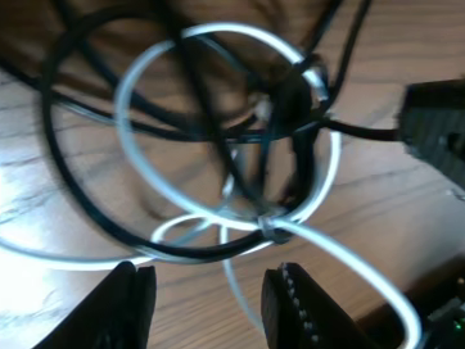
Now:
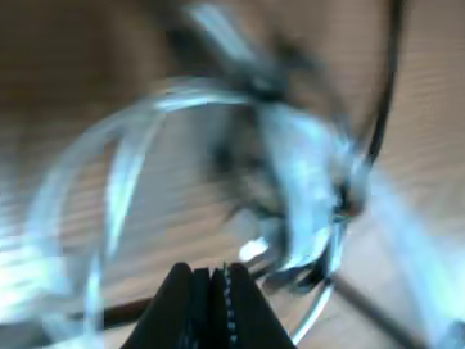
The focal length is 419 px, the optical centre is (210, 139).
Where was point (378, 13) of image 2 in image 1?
out of view
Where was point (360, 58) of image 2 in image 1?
out of view
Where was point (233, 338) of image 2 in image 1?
on the gripper
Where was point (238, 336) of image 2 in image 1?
on the gripper
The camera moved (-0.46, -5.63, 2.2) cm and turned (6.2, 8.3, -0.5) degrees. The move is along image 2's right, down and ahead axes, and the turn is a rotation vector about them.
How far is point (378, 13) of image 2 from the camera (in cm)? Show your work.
In image 1: out of view, so can't triangulate
Depth by eye ≈ 20.2 cm
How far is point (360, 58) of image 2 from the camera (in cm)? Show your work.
In image 1: out of view, so can't triangulate
Depth by eye ≈ 20.3 cm
